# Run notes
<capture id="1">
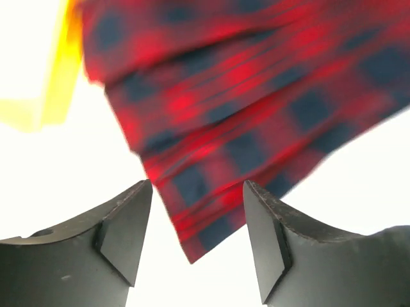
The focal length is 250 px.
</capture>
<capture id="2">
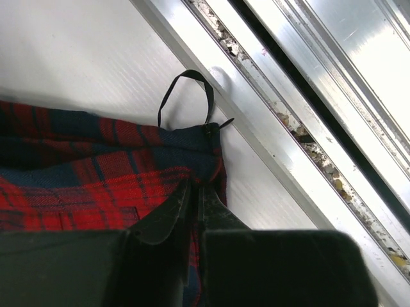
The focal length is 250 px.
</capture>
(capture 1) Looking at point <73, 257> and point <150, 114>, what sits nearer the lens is point <73, 257>.
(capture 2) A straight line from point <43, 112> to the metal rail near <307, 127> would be 16.1 centimetres long.
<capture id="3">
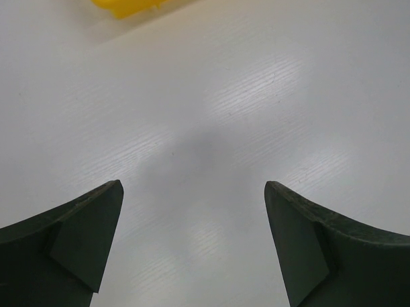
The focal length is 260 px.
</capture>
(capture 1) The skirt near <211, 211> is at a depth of 31.9 centimetres.
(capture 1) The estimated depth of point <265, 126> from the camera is 29.4 centimetres.
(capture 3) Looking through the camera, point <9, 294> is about 6.6 centimetres away.
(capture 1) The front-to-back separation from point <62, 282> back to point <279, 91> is 22.4 centimetres.
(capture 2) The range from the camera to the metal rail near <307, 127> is 13.2 centimetres.
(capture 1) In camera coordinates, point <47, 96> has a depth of 33.4 centimetres.
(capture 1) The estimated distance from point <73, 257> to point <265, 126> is 25.7 centimetres.
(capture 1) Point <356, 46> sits 26.7 centimetres from the camera.
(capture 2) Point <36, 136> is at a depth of 16.7 centimetres.
